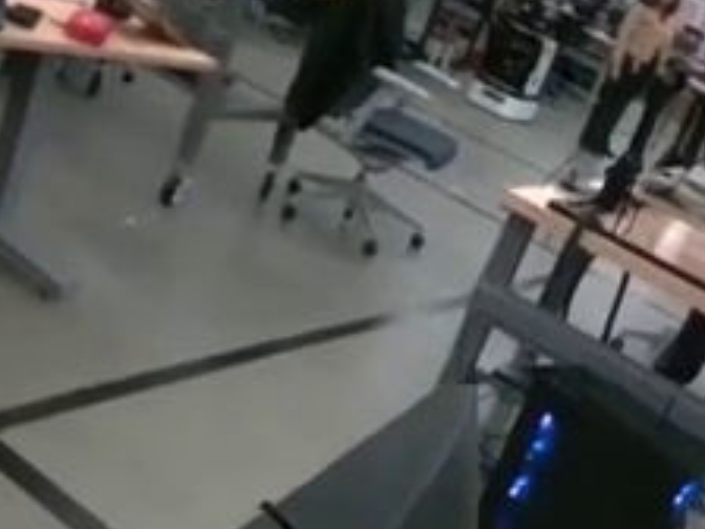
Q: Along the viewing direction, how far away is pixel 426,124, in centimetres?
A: 447.7 centimetres
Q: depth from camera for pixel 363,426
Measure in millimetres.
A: 3065 millimetres
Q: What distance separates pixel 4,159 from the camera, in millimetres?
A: 3270 millimetres
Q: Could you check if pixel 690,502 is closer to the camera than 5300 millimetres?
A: yes
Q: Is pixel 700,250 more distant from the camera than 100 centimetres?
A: yes
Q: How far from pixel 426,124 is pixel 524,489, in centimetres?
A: 217.8 centimetres
